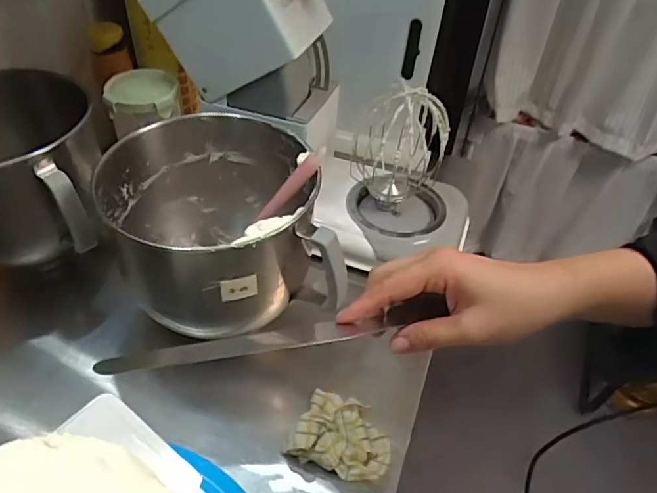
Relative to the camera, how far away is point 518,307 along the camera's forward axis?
33.9cm

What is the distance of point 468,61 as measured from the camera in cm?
97.5

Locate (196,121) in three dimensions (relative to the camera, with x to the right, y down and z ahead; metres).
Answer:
(-0.154, -0.145, 0.591)

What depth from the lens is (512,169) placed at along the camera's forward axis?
139.0 centimetres

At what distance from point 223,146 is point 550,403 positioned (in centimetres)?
119.6

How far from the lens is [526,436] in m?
1.389

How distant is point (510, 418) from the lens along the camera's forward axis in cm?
137.2

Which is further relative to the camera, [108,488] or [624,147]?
[624,147]

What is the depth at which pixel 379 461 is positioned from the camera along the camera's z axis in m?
0.534

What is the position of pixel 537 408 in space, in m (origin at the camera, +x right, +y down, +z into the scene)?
(0.548, 0.426, 1.403)

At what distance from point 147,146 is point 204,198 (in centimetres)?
13.2

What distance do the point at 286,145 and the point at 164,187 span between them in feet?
0.607

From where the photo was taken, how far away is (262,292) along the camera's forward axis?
0.521 m

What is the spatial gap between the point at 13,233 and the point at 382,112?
1.518ft

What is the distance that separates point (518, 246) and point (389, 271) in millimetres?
1274

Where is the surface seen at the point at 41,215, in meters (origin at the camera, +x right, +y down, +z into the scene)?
(-0.337, -0.037, 0.585)

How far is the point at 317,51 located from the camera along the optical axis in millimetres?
652

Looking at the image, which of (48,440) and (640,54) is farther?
(640,54)

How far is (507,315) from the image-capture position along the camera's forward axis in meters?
0.336

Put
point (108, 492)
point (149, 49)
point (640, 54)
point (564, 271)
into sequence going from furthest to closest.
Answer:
point (640, 54) > point (149, 49) > point (564, 271) > point (108, 492)

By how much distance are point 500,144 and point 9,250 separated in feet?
3.887

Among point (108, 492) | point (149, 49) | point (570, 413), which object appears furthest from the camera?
point (570, 413)

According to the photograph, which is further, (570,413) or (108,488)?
(570,413)
